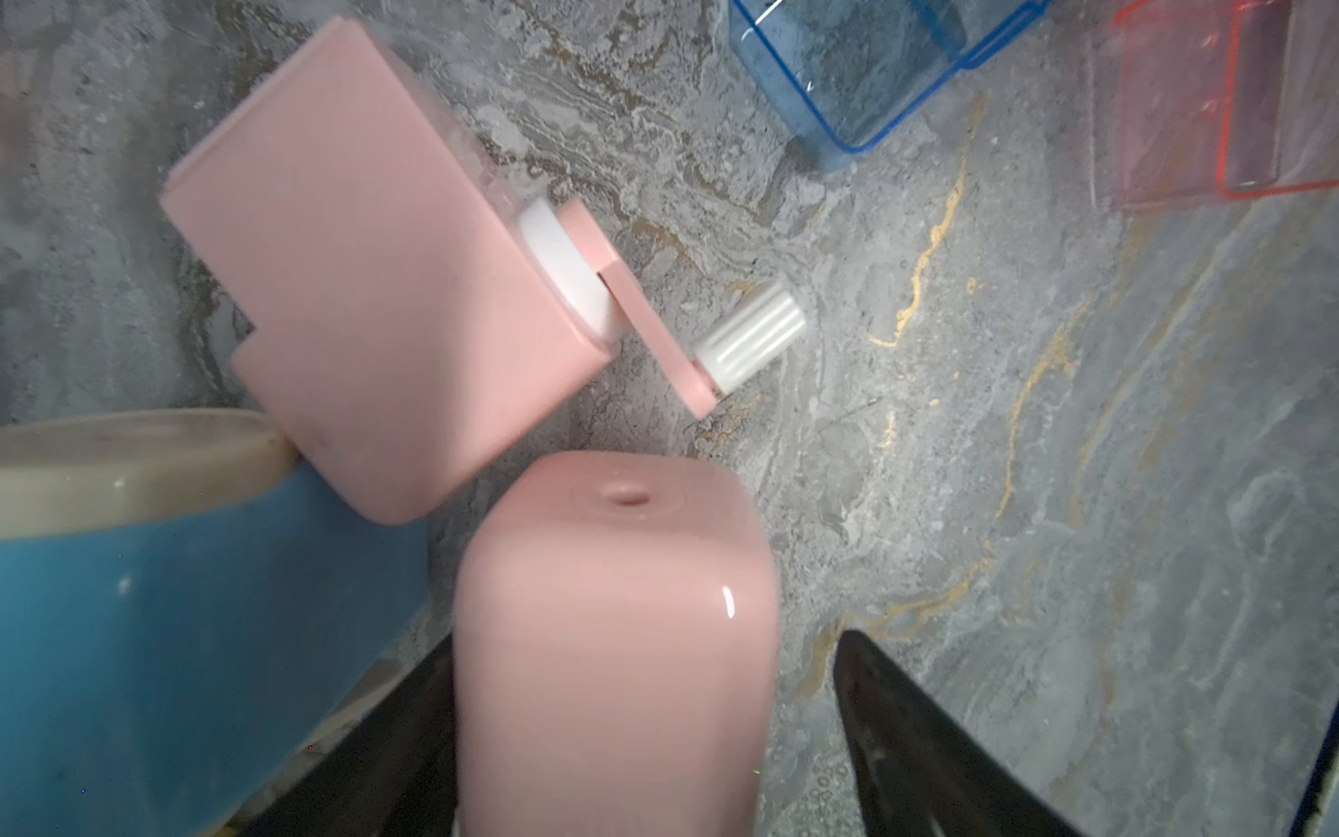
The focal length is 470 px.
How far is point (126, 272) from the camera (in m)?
0.143
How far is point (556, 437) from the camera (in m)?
0.147
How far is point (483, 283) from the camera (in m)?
0.087
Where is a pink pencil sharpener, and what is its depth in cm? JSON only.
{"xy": [615, 615], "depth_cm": 7.0}
